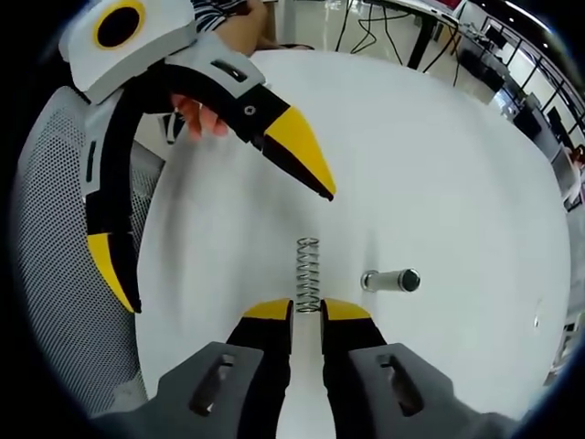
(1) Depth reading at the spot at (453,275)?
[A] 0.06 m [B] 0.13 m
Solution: B
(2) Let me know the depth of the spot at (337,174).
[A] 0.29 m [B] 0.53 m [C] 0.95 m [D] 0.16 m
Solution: D
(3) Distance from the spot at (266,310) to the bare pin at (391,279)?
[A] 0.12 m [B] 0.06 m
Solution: B
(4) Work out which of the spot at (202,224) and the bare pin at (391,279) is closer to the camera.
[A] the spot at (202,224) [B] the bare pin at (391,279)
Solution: B
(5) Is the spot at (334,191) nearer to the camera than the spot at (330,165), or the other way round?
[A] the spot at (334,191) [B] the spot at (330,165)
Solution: A
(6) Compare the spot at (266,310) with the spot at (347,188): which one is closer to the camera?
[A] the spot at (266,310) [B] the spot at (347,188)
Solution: A
